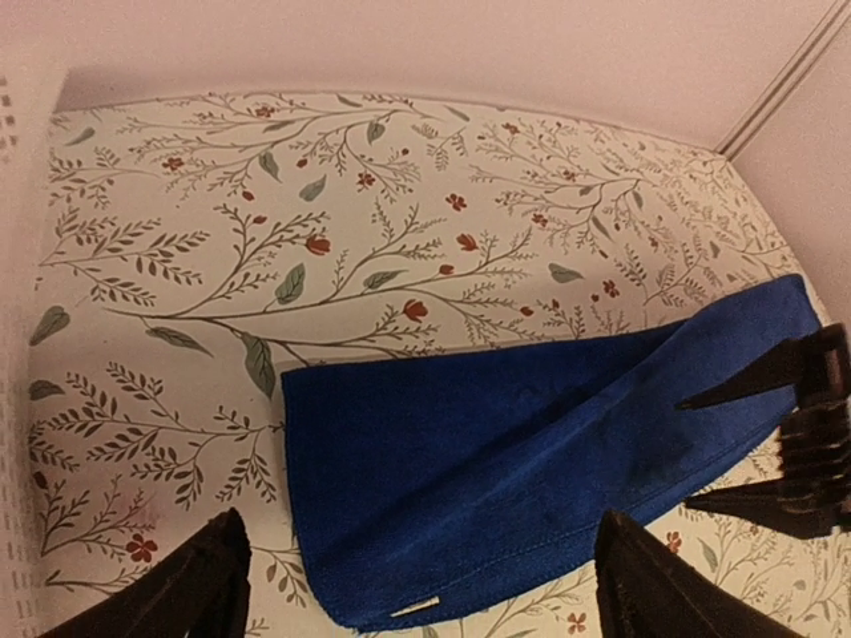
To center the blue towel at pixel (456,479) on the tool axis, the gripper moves 1.8 cm to the right and 8.7 cm down.
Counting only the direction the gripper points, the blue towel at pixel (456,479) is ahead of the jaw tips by 10.3 cm.
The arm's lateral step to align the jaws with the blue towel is 1.8 cm to the right.
